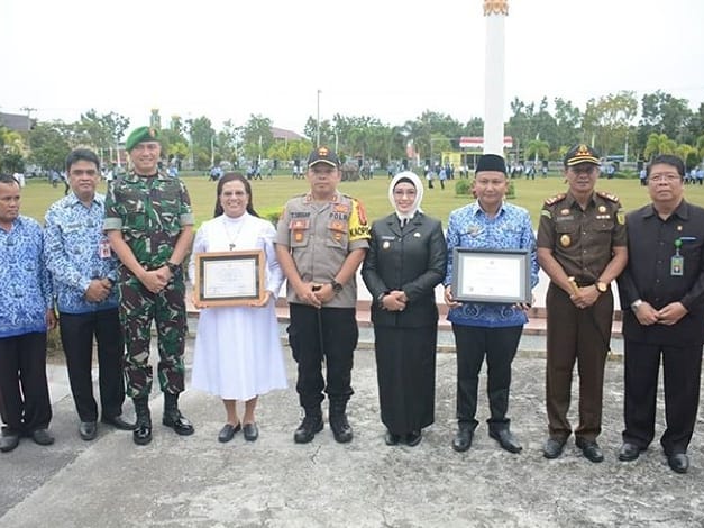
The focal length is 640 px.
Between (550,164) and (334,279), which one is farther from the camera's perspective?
(550,164)

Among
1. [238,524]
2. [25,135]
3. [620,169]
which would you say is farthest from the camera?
[25,135]

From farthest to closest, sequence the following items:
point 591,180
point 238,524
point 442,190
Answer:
point 442,190 → point 591,180 → point 238,524

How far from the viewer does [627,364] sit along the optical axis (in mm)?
3742

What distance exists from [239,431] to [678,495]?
2532mm

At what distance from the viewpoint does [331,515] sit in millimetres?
3075

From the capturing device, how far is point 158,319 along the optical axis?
396 centimetres

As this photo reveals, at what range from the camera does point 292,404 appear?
463 cm

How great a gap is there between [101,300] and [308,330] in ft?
4.20

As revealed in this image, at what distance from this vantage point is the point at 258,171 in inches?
2013

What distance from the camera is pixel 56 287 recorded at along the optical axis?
3.98 meters

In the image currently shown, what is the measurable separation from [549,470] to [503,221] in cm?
141

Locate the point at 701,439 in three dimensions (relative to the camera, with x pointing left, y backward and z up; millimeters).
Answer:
(-2128, -3952, -1071)

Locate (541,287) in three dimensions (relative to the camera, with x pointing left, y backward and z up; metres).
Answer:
(-2.34, -7.95, -0.28)

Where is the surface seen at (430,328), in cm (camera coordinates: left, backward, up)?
(-47, -385, -39)

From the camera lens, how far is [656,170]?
352 centimetres

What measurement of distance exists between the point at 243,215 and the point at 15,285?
1.43 m

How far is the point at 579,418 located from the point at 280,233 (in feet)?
6.85

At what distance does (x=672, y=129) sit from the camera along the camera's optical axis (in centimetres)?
6158

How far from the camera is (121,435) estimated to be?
13.4ft

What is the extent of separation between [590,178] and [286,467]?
233 cm

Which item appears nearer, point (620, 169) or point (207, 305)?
point (207, 305)

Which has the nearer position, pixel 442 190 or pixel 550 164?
pixel 442 190
